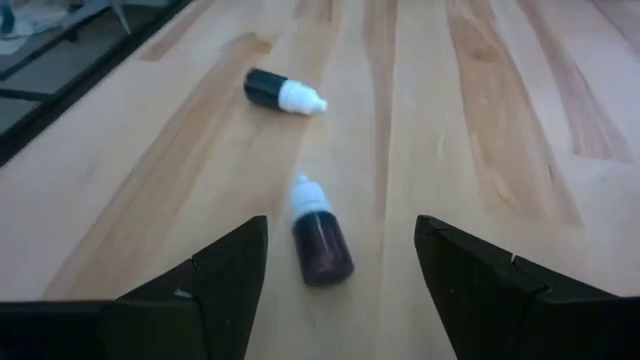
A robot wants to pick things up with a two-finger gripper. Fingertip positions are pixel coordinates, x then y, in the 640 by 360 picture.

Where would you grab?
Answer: [[248, 120], [317, 88]]

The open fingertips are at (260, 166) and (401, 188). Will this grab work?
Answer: No

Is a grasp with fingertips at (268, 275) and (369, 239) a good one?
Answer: Yes

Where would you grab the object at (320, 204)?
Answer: [[264, 246], [357, 219]]

